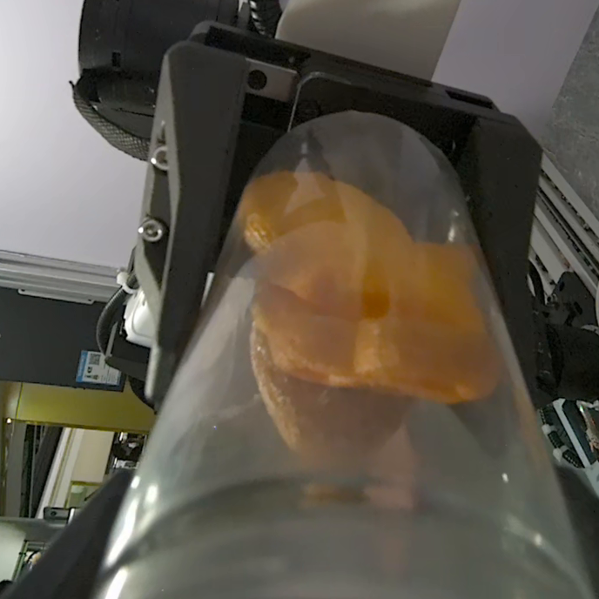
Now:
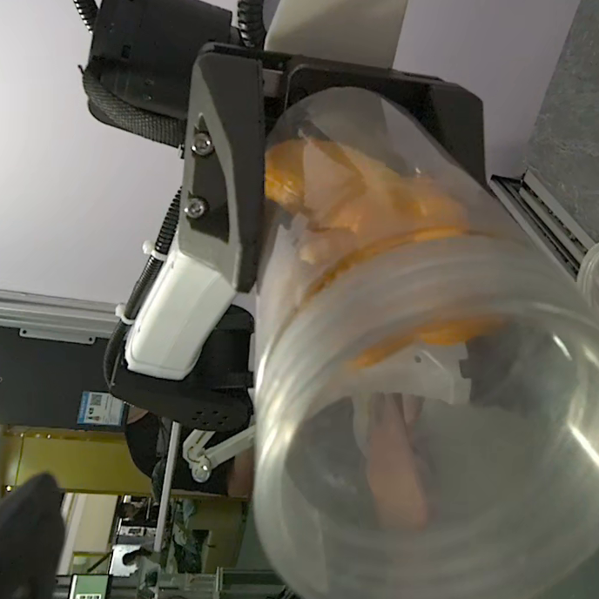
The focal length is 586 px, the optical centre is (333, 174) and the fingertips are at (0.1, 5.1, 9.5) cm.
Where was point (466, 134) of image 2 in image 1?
[511, 199]
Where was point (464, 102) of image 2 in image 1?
[520, 151]
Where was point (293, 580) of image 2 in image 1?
out of view
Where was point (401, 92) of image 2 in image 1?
[438, 124]
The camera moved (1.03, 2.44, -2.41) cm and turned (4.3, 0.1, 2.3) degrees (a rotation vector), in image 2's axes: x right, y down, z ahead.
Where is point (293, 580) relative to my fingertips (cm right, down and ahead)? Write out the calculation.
Match in image 1: out of view, so can't triangulate
Depth by eye ≈ 9.6 cm
Right of the camera ≈ -0.7 cm
Down from the camera ≈ 6.2 cm
Offset = (right, down, depth) - fingertips = (-0.7, 6.2, 9.6) - (0.1, 5.1, 9.5) = (-0.8, 1.1, 0.1) cm
Would the fingertips close on that exact spot? maybe
